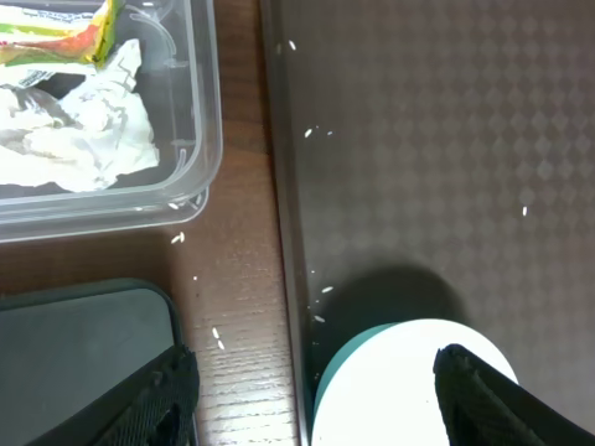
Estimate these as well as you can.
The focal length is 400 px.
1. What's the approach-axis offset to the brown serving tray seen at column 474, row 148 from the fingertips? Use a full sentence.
To be level with the brown serving tray seen at column 474, row 148, the gripper must still advance 20.1 cm.
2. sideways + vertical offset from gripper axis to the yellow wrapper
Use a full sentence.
For a straight-on approach to the yellow wrapper, shift the end effector 13.5 cm left and 6.9 cm up.
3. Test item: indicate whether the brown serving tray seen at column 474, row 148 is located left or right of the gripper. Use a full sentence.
To grasp the brown serving tray seen at column 474, row 148, the jaws have to slide right.
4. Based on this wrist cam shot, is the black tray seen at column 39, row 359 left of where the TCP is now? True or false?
True.
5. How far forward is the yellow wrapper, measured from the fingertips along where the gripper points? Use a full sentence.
The forward distance from the fingertips along the gripper's pointing direction to the yellow wrapper is 14.5 cm.
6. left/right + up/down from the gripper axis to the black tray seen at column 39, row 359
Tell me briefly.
You'd move 14.5 cm left and 8.5 cm down.
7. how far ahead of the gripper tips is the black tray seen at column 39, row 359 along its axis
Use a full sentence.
The approach-axis offset between the TCP and the black tray seen at column 39, row 359 is 8.6 cm.
